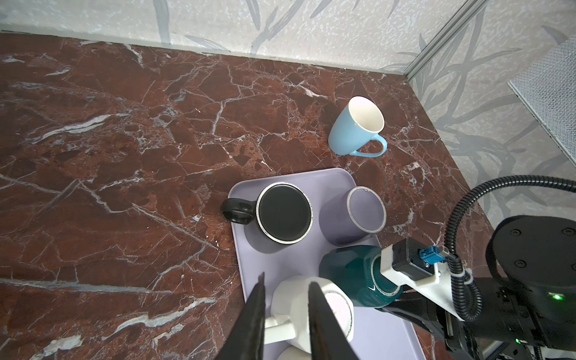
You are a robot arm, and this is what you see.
you're the gripper. is the teal handle seen at <376, 138> less than 18 cm from your fingertips? Format: JSON
=> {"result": false}
From the wrist camera view, how far is the mug seen at <286, 326> from the fingertips in centimetres? Format: JSON
=> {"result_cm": 17.1}
